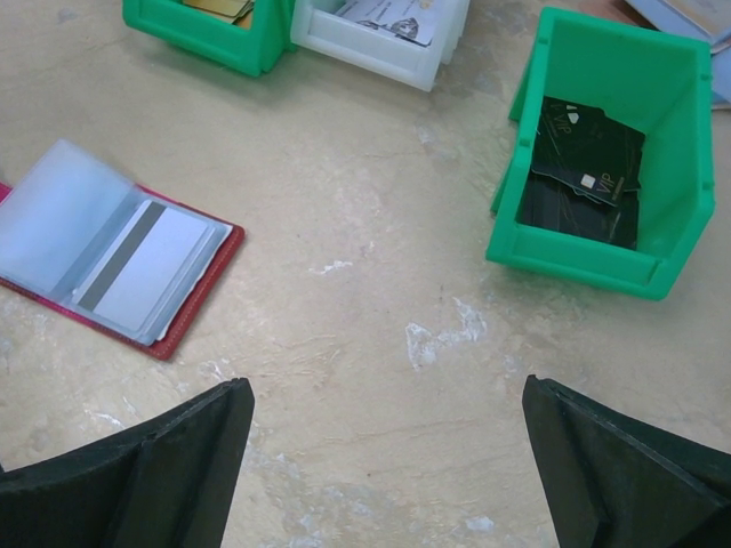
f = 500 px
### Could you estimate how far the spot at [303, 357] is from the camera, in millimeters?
326

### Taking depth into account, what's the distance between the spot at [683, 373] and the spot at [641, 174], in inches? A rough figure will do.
6

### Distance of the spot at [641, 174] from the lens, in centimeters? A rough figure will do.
37

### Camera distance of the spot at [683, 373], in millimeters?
321

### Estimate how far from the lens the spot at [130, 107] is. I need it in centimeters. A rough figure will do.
40

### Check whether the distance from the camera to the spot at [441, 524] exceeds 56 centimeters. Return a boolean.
False

